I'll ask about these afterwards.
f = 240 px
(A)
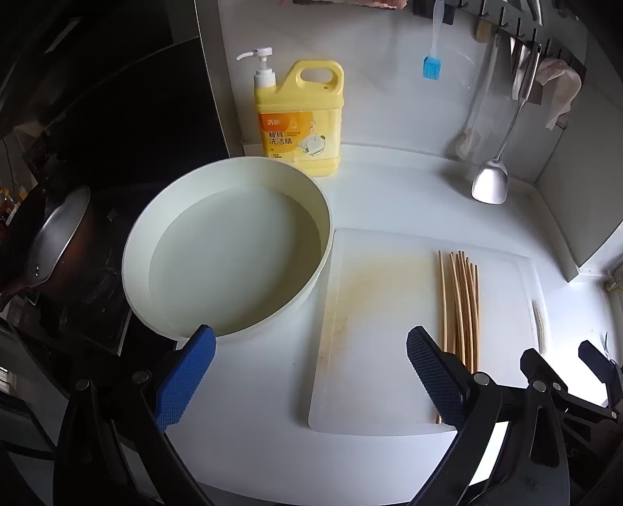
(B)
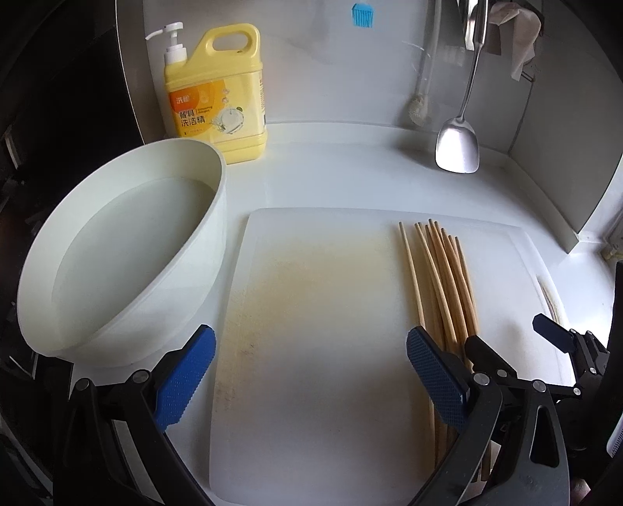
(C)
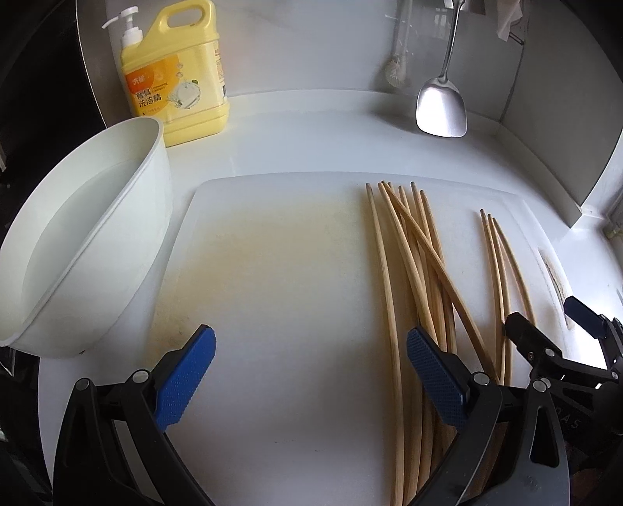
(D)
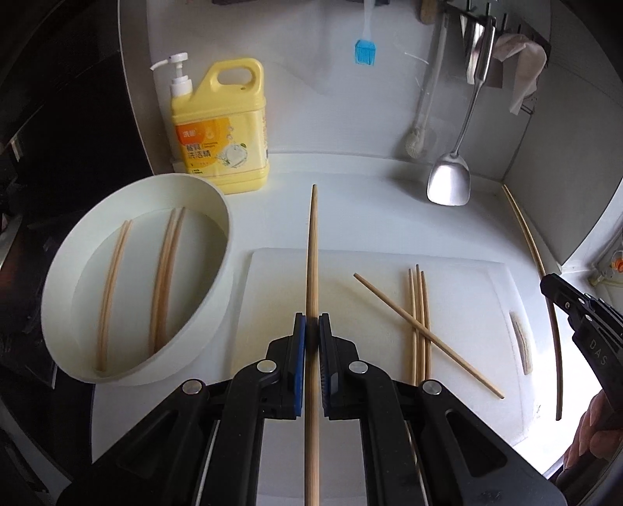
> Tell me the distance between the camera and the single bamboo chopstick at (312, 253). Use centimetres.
approx. 16.3 cm
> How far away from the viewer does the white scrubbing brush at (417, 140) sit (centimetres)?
approx. 36.5 cm
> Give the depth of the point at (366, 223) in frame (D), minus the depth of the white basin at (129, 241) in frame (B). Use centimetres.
13.8 cm
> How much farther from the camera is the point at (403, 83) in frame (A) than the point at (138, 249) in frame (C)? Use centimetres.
18.2 cm
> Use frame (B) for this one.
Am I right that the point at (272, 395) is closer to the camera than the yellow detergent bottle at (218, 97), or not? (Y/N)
Y
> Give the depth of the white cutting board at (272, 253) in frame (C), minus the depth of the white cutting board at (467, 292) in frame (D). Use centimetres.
-10.2 cm
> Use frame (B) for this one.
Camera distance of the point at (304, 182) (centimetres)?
approx. 30.4 cm
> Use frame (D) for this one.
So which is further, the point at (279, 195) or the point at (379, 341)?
the point at (279, 195)
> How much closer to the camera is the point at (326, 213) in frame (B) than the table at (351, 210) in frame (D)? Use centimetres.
11.3 cm
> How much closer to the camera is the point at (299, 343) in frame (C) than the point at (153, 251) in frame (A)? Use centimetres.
19.2 cm
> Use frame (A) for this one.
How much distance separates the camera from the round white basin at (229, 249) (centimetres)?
approx. 32.1 cm
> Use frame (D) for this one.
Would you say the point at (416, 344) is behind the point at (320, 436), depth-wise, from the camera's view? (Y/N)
Y
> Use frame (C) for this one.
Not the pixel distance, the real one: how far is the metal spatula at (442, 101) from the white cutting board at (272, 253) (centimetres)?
approx. 33.5 cm
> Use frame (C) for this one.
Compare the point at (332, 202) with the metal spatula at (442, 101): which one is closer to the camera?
the point at (332, 202)
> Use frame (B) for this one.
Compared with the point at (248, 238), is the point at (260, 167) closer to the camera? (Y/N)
N
